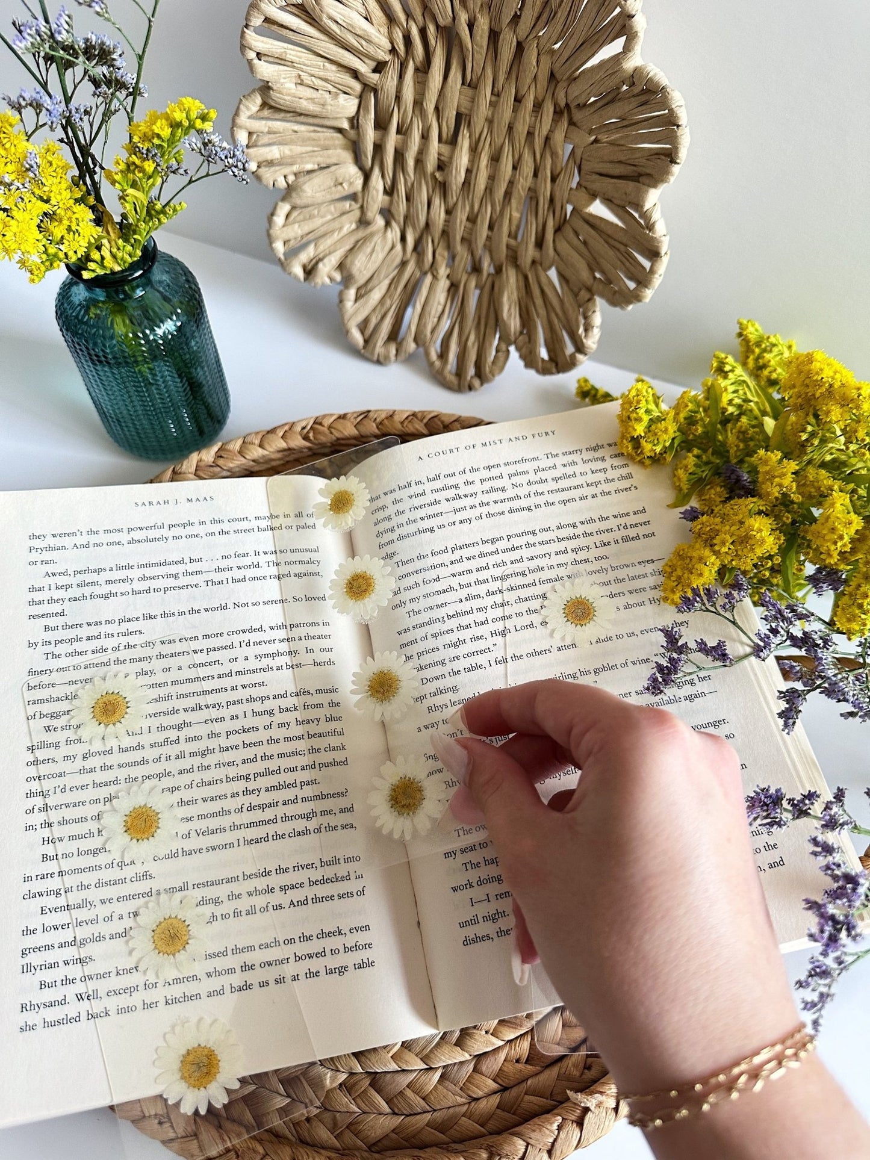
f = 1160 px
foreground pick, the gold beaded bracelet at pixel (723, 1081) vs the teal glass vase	The gold beaded bracelet
